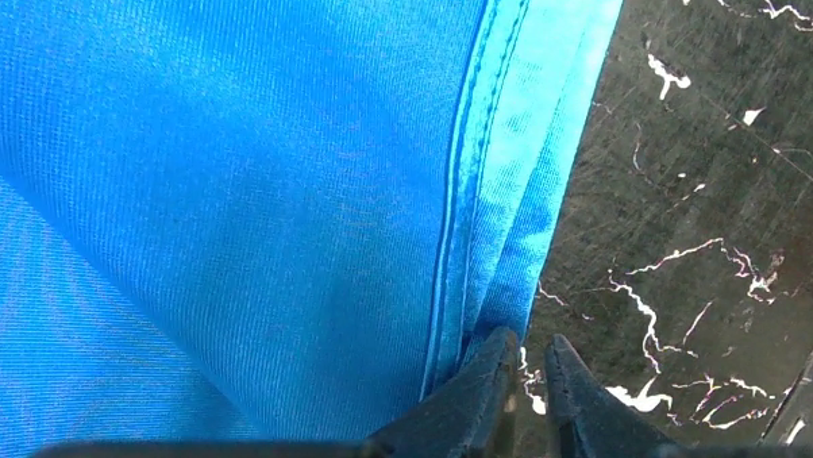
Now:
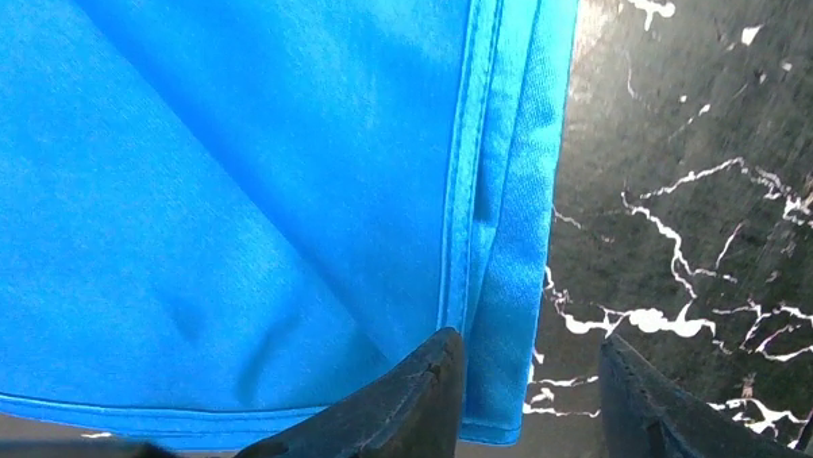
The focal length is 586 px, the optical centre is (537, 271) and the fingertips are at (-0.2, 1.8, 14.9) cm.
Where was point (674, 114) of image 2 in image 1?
[671, 190]
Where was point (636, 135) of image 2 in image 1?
[633, 211]
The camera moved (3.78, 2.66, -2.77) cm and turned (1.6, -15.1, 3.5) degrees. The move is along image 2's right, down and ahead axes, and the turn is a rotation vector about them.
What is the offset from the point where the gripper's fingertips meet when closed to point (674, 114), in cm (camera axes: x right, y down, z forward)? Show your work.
In image 1: (671, 190)
Lens distortion: small
Corrected for the turn = (671, 190) rotated by (-1.6, 15.1, -3.5) degrees = (842, 185)
Parallax in x = 842 − 674 = 168 px
Pixels from centre = 842 − 537 = 305 px
Depth = (focal length × move right − pixels from centre × move ahead) ÷ parallax = (586 × 3.78 − 305 × (-2.77)) ÷ 168 = (2215.08 − (-844.85)) ÷ 168 = 3059.93 ÷ 168 = 18.2 cm
Right of the camera = (x − centre x) × depth ÷ focal length = (674 − 537) × 18.2 ÷ 586 = 4.3 cm
Down from the camera = (y − centre y) × depth ÷ focal length = (114 − 271) × 18.2 ÷ 586 = -4.9 cm
Offset = (right, down, depth) − fingertips = (4.3, -4.9, 18.2) − (-0.2, 1.8, 14.9) = (4.5, -6.7, 3.3) cm
Between the fingers? no
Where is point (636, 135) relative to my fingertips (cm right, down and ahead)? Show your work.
In image 1: (633, 211)
Lens distortion: small
Corrected for the turn = (633, 211) rotated by (-1.6, 15.1, -3.5) degrees = (798, 212)
Parallax in x = 798 − 636 = 162 px
Pixels from centre = 798 − 537 = 261 px
Depth = (focal length × move right − pixels from centre × move ahead) ÷ parallax = (586 × 3.78 − 261 × (-2.77)) ÷ 162 = (2215.08 − (-722.97)) ÷ 162 = 2938.05 ÷ 162 = 18.1 cm
Right of the camera = (x − centre x) × depth ÷ focal length = (636 − 537) × 18.1 ÷ 586 = 3.1 cm
Down from the camera = (y − centre y) × depth ÷ focal length = (135 − 271) × 18.1 ÷ 586 = -4.2 cm
Offset = (right, down, depth) − fingertips = (3.1, -4.2, 18.1) − (-0.2, 1.8, 14.9) = (3.3, -6.0, 3.2) cm
Between the fingers? no
